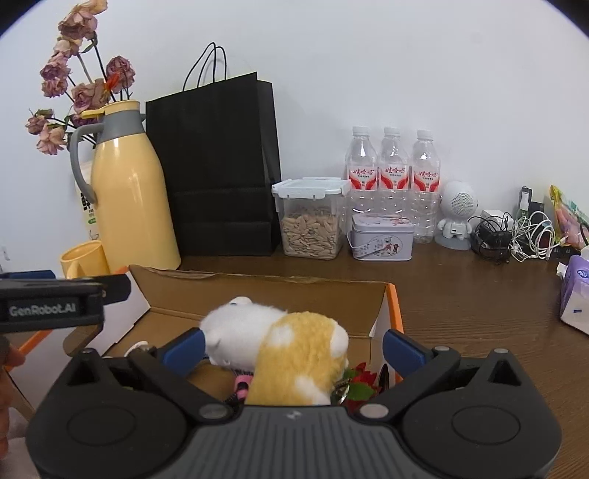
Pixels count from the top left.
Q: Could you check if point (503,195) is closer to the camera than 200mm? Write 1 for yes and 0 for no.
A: 0
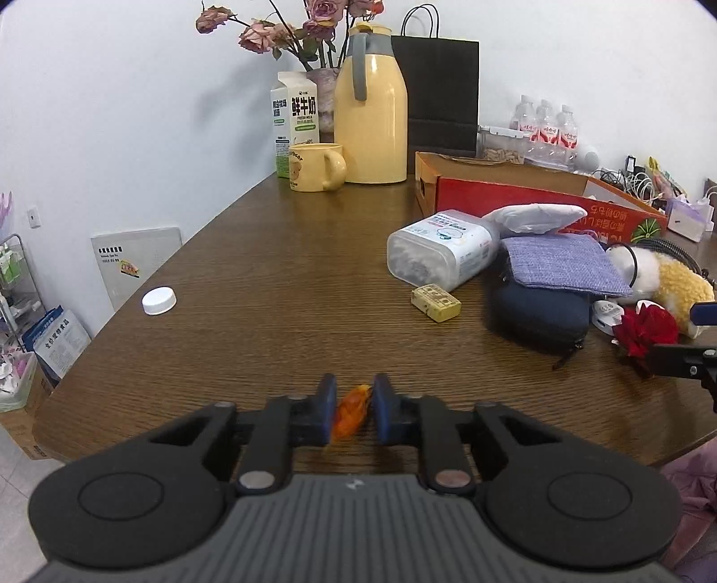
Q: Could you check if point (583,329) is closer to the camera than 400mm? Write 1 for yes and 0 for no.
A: 1
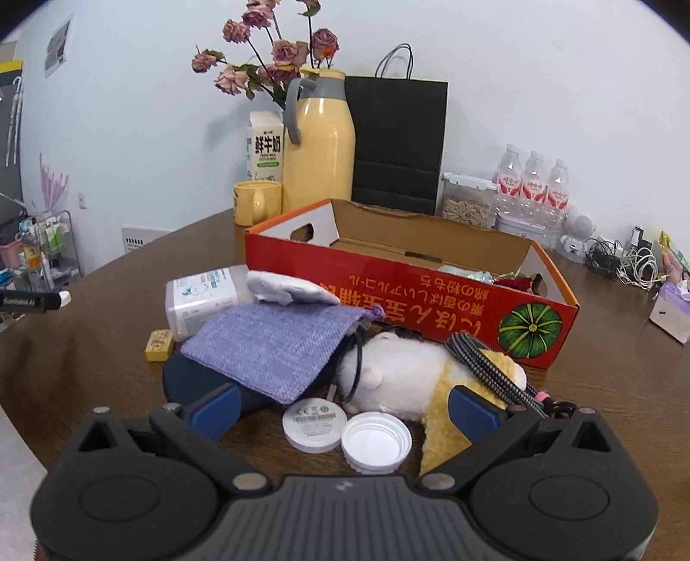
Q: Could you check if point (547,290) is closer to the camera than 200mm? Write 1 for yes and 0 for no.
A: 0
